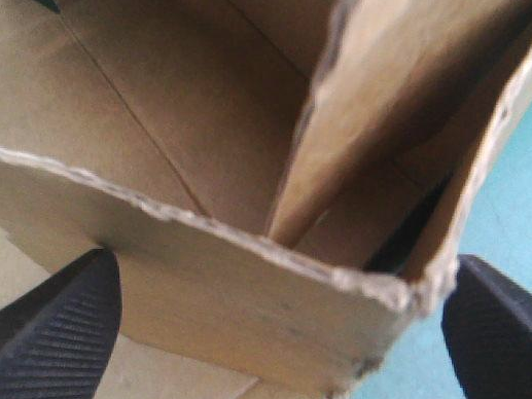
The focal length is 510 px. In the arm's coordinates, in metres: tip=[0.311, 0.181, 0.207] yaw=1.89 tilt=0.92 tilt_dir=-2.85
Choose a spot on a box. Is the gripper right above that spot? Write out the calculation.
Box: pixel (269, 115)
Where the gripper would land: (267, 367)
Gap right in the image ≈ -0.003 m
Gap up in the image ≈ 0.139 m
Image right, in the arm's axes = (cos(yaw), sin(yaw)) = (cos(1.89), sin(1.89)) = (-0.314, 0.949)
Image up, in the arm's axes = (-sin(yaw), cos(yaw)) = (-0.949, -0.314)
Move = gap right × image right + gap up × image up = -0.003 × (-0.314, 0.949) + 0.139 × (-0.949, -0.314) = (-0.131, -0.046) m
Target = tip + move = (0.311, 0.181) + (-0.131, -0.046) = (0.180, 0.135) m
Distance to move = √((-0.131)² + (-0.046)²) = 0.139 m
Lined up (within 0.02 m)? 0.139 ≥ 0.02, so no
